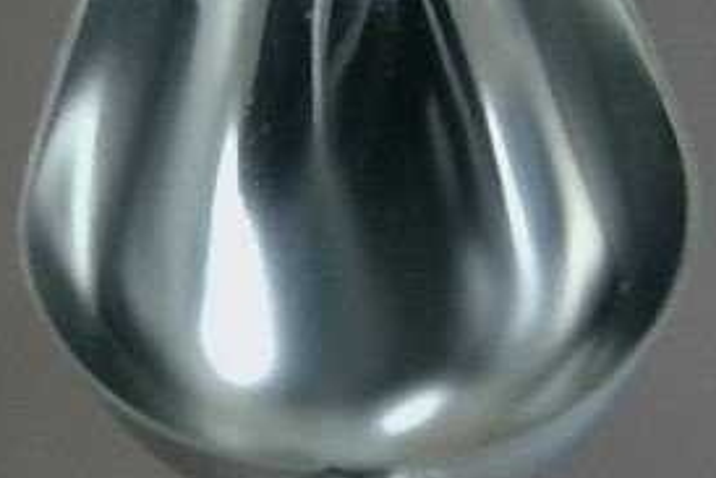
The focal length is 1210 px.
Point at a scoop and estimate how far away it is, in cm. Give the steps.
Position in the image: (359, 173)
Endpoints: (46, 314), (556, 451)
Span in pixels = sqrt((556 - 46)^2 + (451 - 314)^2) = 528 px
Actual span: about 6.4 cm
Depth = focal length * actual span / span in pixels = 1210 * 6.4 / 528 = 14.7 cm
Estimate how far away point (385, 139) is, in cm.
14.8
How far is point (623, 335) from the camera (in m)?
0.147
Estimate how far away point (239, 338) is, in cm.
14.5
